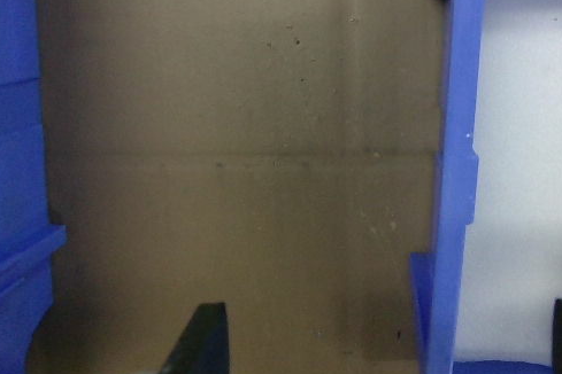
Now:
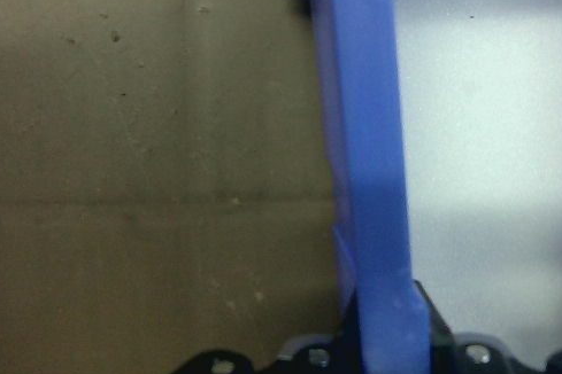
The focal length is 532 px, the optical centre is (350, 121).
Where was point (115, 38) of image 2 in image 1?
[297, 42]
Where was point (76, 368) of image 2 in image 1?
[269, 269]
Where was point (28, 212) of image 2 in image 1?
[241, 160]
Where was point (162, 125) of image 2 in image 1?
[327, 101]
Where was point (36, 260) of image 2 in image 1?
[245, 193]
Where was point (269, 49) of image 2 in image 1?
[400, 45]
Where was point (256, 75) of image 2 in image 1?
[391, 64]
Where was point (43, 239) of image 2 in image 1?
[250, 178]
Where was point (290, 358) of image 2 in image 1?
on the gripper
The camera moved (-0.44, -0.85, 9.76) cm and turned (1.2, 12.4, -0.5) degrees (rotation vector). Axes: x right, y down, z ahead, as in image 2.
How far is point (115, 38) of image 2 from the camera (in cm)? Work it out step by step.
Match in image 1: (297, 42)
Lens distortion: small
Without the rotation = (297, 42) rotated by (-1.2, -12.4, 0.5) degrees = (177, 49)
Shift in x = 177 - 115 = 62 px
Pixels from centre = 177 - 350 = -173 px
Depth = (focal length * move right - pixels from centre * move ahead) / shift = (532 * (-0.44) - (-173) * 9.76) / 62 = (-234.08 - (-1688.48)) / 62 = 1454.4 / 62 = 23.5 cm
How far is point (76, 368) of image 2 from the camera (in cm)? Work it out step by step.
Match in image 1: (269, 269)
Lens distortion: small
Without the rotation = (269, 269) rotated by (-1.2, -12.4, 0.5) degrees = (143, 289)
Shift in y = 289 - 368 = -79 px
Pixels from centre = 289 - 121 = 168 px
Depth = (focal length * move down - pixels from centre * move ahead) / shift = (532 * (-0.85) - 168 * 9.76) / (-79) = (-452.2 - 1639.68) / (-79) = -2091.88 / (-79) = 26.5 cm
